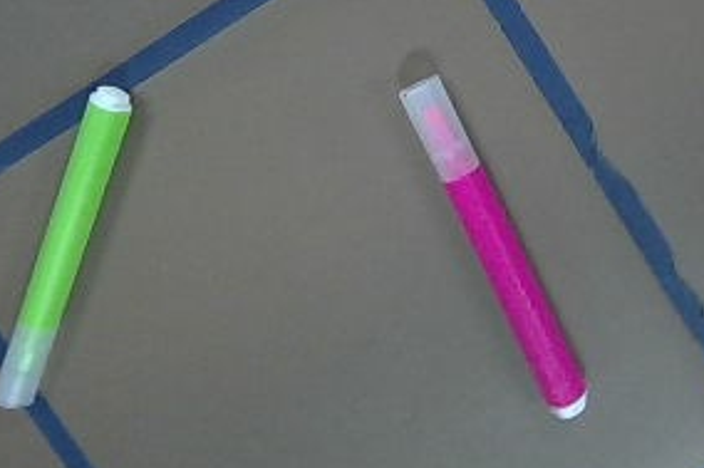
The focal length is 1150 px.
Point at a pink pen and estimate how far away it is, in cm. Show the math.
Pixel: (558, 375)
Opposite edges: (419, 81), (576, 412)
Apparent size = √((576 - 419)² + (412 - 81)²) = 366 px
Actual size ≈ 13.4 cm
Distance = focal length × actual size / apparent size = 1150 × 13.4 / 366 = 42.1 cm
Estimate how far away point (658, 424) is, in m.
0.423
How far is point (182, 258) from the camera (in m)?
0.435
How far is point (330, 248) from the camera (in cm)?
42.6
